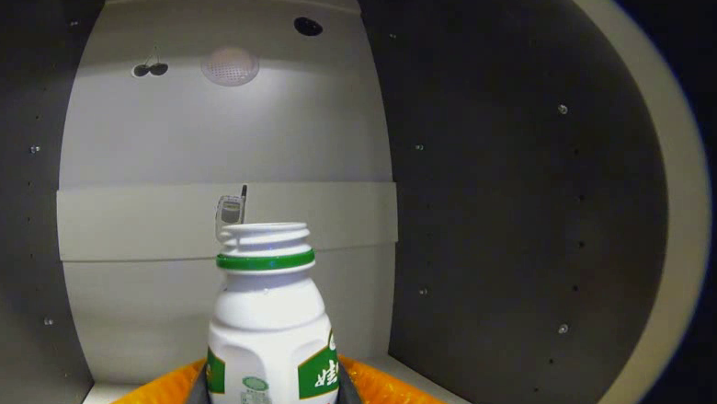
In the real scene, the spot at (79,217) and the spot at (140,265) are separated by 10.0 cm, point to point.
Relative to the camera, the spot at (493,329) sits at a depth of 22.2 cm.
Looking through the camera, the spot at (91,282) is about 21.8 cm away.
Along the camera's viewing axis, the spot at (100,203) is 23.1 cm out.
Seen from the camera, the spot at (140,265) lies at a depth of 25.0 cm.
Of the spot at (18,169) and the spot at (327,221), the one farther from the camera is the spot at (327,221).
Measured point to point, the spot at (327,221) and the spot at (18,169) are 34.0 cm apart.
